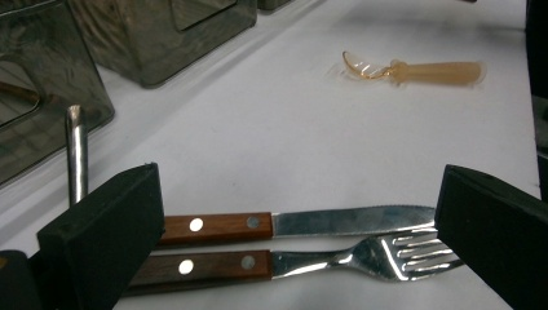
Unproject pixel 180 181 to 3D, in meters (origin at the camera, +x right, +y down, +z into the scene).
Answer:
(-0.054, 0.015, 0.162)

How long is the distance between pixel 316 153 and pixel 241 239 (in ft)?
0.255

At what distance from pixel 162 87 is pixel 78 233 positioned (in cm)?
18.4

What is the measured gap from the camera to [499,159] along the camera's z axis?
19.4cm

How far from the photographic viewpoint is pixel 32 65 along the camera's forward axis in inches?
5.35

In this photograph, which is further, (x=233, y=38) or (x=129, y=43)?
(x=233, y=38)

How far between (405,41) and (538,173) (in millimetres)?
180

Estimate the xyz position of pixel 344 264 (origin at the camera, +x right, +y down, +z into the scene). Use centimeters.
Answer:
(3.3, 5.2, 13.3)

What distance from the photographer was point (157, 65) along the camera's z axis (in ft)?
0.676

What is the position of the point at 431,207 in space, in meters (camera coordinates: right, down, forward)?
(0.089, 0.030, 0.158)

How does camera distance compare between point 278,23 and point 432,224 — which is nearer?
point 432,224

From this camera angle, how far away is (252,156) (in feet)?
0.585

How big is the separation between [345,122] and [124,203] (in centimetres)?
17.0

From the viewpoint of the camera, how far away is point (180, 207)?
0.497ft

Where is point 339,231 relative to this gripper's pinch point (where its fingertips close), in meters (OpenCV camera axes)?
(0.024, 0.032, 0.030)

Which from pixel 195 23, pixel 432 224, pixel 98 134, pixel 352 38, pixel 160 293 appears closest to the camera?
pixel 160 293

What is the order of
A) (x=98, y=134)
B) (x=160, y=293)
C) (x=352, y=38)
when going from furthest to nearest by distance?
(x=352, y=38) → (x=98, y=134) → (x=160, y=293)

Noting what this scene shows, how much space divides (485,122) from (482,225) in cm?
19.3

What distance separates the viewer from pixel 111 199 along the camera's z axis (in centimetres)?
6.4

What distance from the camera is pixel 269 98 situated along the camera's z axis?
21.8 cm

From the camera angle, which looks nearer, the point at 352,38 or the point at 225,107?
the point at 225,107

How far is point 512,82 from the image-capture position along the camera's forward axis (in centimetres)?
26.3

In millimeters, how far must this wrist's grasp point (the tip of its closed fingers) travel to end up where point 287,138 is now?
80

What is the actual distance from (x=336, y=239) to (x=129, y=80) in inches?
7.53

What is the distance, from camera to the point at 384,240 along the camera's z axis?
0.466ft

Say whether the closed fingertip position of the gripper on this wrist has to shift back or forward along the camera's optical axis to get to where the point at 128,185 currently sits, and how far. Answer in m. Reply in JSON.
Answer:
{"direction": "back", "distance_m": 0.043}

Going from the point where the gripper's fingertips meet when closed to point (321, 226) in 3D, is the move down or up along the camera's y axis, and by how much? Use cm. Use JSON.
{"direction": "down", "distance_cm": 3.0}
